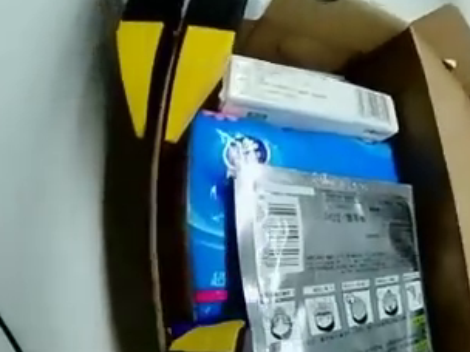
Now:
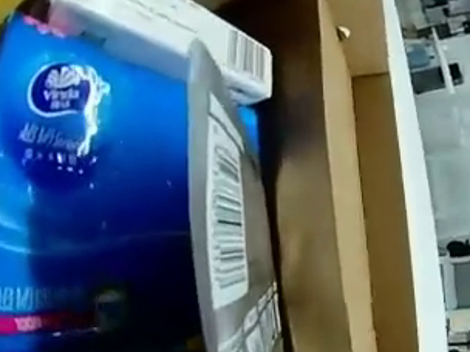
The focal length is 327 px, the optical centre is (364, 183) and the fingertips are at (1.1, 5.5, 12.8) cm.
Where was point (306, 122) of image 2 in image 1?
[430, 146]
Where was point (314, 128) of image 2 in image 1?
[435, 151]
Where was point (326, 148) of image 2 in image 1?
[449, 164]
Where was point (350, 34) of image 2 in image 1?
[456, 64]
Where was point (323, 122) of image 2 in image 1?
[440, 145]
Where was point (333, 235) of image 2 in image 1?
[457, 238]
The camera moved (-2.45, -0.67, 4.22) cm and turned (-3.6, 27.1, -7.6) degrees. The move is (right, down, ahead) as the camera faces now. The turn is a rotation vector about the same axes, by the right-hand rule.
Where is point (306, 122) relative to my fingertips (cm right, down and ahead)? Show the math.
In image 1: (430, 146)
Lens distortion: too large to triangulate
Depth ~ 15.3 cm
Right of the camera = (x - centre x) * depth / focal length = (306 - 364) * 15.3 / 327 = -2.7 cm
Down from the camera = (y - centre y) * depth / focal length = (122 - 183) * 15.3 / 327 = -2.9 cm
Offset = (right, down, depth) - fingertips = (-2.7, -2.9, 15.3) - (1.1, 5.5, 12.8) = (-3.8, -8.4, 2.5) cm
Would closing now pinch that exact spot? no
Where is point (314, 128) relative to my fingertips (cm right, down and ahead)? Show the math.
In image 1: (435, 151)
Lens distortion: too large to triangulate
Depth ~ 15.1 cm
Right of the camera = (x - centre x) * depth / focal length = (314 - 364) * 15.1 / 327 = -2.3 cm
Down from the camera = (y - centre y) * depth / focal length = (128 - 183) * 15.1 / 327 = -2.5 cm
Offset = (right, down, depth) - fingertips = (-2.3, -2.5, 15.1) - (1.1, 5.5, 12.8) = (-3.4, -8.0, 2.3) cm
Would closing now pinch that exact spot? no
